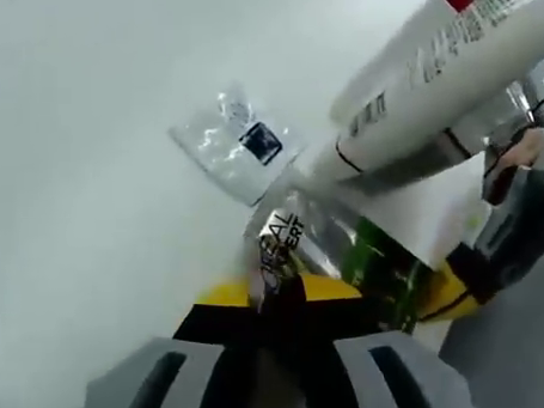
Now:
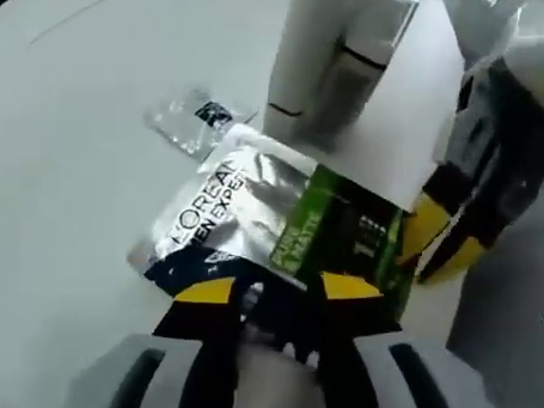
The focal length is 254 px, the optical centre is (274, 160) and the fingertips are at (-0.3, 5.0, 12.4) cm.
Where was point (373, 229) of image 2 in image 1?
[398, 279]
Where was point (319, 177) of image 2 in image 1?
[362, 229]
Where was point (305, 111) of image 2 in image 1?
[369, 169]
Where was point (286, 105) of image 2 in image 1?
[356, 160]
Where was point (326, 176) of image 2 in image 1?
[368, 228]
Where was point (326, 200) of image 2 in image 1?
[367, 253]
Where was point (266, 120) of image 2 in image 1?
[319, 160]
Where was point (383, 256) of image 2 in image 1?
[401, 300]
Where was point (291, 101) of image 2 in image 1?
[367, 161]
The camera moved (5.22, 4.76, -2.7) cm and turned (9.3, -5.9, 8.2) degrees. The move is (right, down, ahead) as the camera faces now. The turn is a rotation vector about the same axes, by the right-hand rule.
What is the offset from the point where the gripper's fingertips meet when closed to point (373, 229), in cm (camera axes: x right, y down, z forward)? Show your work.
Same point in image 1: (398, 279)
Lens distortion: too large to triangulate
Depth by eye ≈ 14.6 cm
Right of the camera ≈ 6.2 cm
Down from the camera ≈ 4.3 cm
From the fingertips = (right, down, depth) − fingertips = (6.2, 4.3, 14.6) − (-0.3, 5.0, 12.4) = (6.5, -0.7, 2.2) cm
Between the fingers? no
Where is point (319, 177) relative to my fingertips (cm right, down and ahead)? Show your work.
Same point in image 1: (362, 229)
Lens distortion: too large to triangulate
Depth by eye ≈ 16.2 cm
Right of the camera = (x − centre x) × depth / focal length = (319 − 274) × 16.2 / 254 = 2.9 cm
Down from the camera = (y − centre y) × depth / focal length = (177 − 160) × 16.2 / 254 = 1.1 cm
From the fingertips = (right, down, depth) − fingertips = (2.9, 1.1, 16.2) − (-0.3, 5.0, 12.4) = (3.2, -3.9, 3.8) cm
Between the fingers? no
